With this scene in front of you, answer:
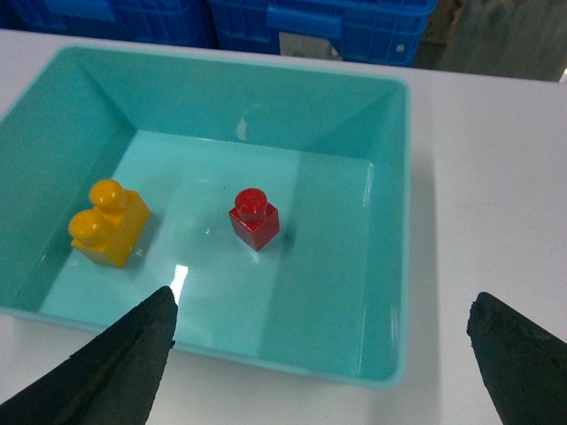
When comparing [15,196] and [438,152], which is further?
[438,152]

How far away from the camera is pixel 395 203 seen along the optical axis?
0.831 ft

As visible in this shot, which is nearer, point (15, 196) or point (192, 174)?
point (15, 196)

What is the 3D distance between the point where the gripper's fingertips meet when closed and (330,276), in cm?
20.9

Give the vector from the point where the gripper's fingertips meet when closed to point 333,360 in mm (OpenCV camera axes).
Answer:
(27, 84, 172)

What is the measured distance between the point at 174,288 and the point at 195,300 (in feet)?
0.07

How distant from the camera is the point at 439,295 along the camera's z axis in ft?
0.99

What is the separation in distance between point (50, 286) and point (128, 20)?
403 mm

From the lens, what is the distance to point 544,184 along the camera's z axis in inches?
14.15

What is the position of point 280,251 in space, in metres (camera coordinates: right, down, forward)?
(-0.006, 0.026, 0.320)

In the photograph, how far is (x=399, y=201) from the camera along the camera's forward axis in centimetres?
24.3

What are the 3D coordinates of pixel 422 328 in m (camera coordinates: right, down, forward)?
(0.109, 0.086, 0.287)

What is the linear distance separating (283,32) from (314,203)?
12.08 inches

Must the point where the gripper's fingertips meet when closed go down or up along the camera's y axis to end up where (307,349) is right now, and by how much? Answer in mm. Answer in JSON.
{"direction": "down", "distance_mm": 77}

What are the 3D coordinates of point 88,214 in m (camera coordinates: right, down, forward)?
(-0.152, -0.005, 0.272)

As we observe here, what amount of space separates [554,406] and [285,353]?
0.728 ft

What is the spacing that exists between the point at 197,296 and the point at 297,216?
4.53 inches

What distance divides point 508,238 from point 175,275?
0.30 metres

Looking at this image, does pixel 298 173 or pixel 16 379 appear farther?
pixel 298 173

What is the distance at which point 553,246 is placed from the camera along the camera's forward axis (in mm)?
325

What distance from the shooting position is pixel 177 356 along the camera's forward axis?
277mm

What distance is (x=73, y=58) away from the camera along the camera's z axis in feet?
1.06

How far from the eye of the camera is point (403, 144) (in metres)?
0.26

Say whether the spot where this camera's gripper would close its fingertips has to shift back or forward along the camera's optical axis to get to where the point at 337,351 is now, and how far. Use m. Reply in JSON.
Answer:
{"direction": "forward", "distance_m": 0.175}

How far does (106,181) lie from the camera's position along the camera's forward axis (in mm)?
287
